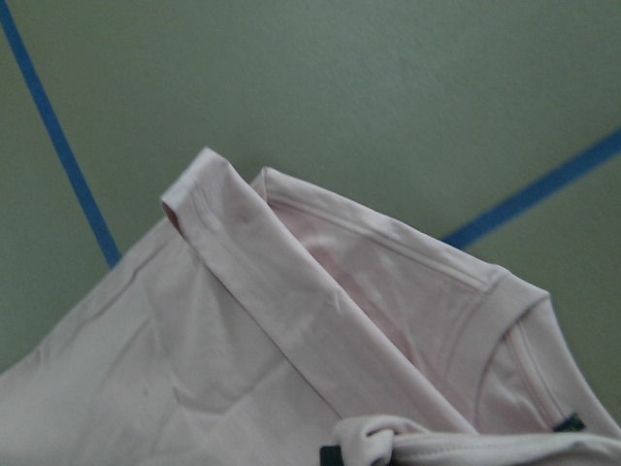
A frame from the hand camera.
Input: Which one is closer up, the spot at pixel [288, 67] or the spot at pixel [511, 344]?
Output: spot at pixel [511, 344]
Input: Which one is closer up, the spot at pixel [209, 413] or the spot at pixel [103, 127]?
Output: spot at pixel [209, 413]
Input: Which one is closer up, the spot at pixel [554, 98] or the spot at pixel [138, 220]?
Output: spot at pixel [554, 98]
Input: Please give distance of the spot at pixel [138, 220] from the spot at pixel [511, 344]. I need it in mm.
Output: 214
